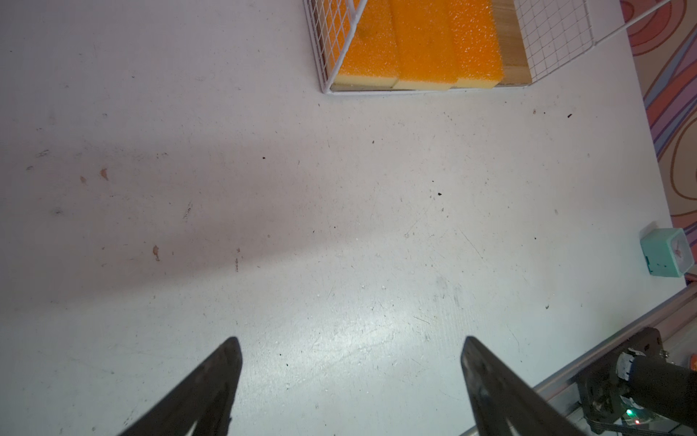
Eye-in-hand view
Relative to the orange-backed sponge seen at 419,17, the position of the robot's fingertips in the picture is lower.
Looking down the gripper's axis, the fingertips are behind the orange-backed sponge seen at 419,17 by 24 centimetres.
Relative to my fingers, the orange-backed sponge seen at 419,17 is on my right.
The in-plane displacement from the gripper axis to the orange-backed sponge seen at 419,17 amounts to 7 centimetres to the right and 14 centimetres up.
